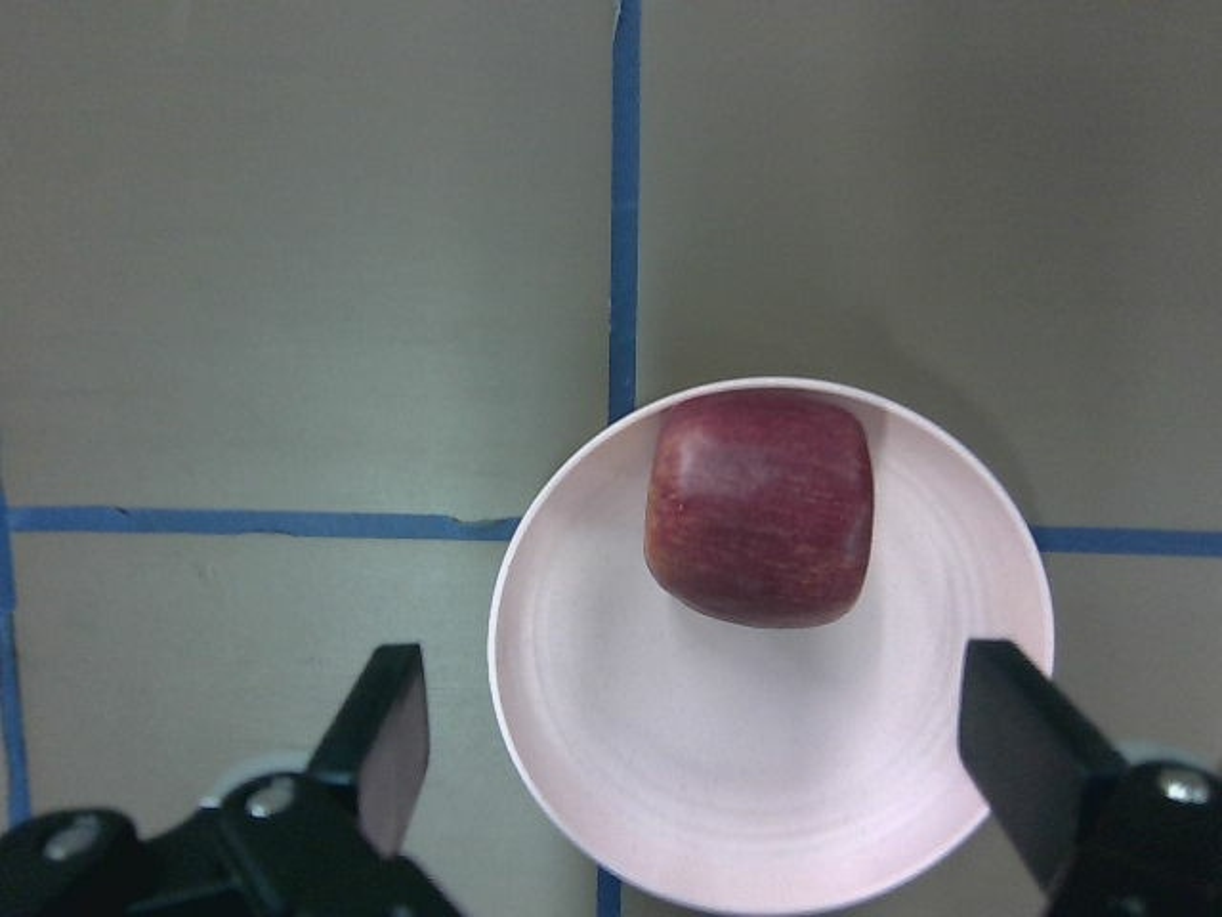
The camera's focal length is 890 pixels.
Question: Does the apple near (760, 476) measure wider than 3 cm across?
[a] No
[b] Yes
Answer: [b] Yes

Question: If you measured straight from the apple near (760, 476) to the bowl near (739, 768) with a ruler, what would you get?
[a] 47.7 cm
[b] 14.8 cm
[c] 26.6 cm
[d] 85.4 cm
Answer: [b] 14.8 cm

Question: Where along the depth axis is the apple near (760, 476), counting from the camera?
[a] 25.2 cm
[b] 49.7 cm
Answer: [a] 25.2 cm

